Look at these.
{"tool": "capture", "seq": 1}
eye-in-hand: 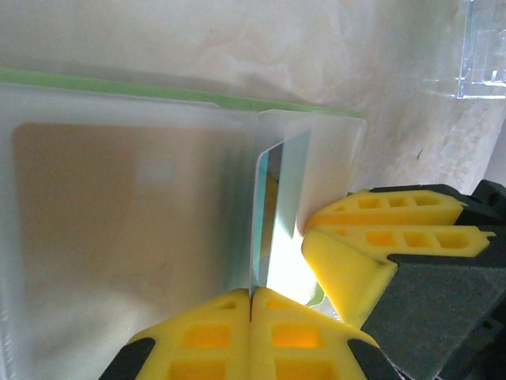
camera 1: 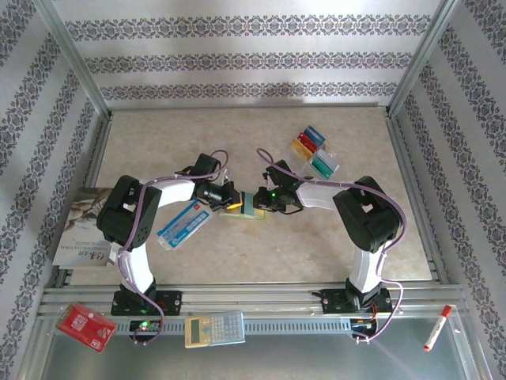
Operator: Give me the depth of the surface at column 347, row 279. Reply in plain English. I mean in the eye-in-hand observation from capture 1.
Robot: Somewhere near 113 millimeters.
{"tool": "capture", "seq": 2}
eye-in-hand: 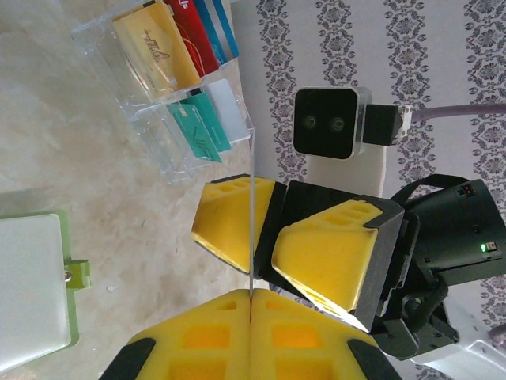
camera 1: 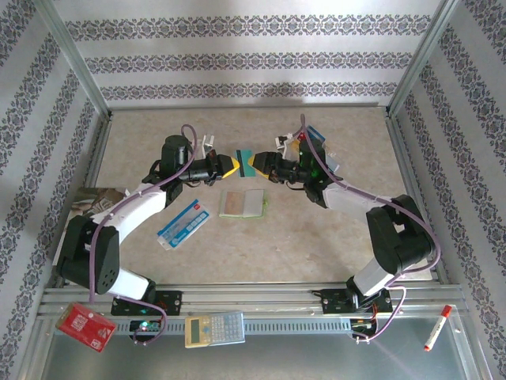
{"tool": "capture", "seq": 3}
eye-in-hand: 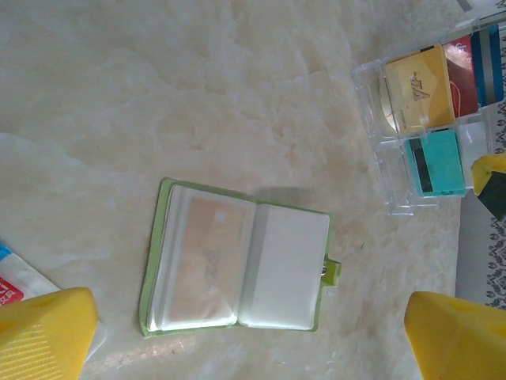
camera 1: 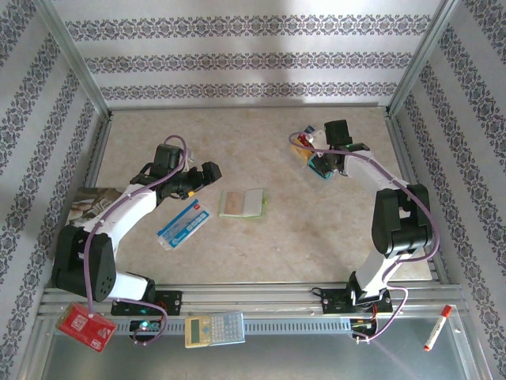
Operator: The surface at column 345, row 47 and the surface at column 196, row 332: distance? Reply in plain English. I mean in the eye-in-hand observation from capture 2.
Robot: Around 717 millimeters.
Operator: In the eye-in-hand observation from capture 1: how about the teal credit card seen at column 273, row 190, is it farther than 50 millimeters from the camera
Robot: yes
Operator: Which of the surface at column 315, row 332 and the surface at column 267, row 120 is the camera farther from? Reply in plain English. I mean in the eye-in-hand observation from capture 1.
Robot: The surface at column 267, row 120 is deeper.
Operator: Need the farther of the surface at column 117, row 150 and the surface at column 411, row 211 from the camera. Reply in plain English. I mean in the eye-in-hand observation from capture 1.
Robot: The surface at column 411, row 211 is farther.
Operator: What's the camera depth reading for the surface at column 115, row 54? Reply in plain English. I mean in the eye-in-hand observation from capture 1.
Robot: Close to 65 millimeters.
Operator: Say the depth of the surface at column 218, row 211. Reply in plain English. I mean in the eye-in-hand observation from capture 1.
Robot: Close to 102 millimeters.
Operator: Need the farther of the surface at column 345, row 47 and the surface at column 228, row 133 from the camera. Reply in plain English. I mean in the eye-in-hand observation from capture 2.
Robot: The surface at column 345, row 47, I'd say.
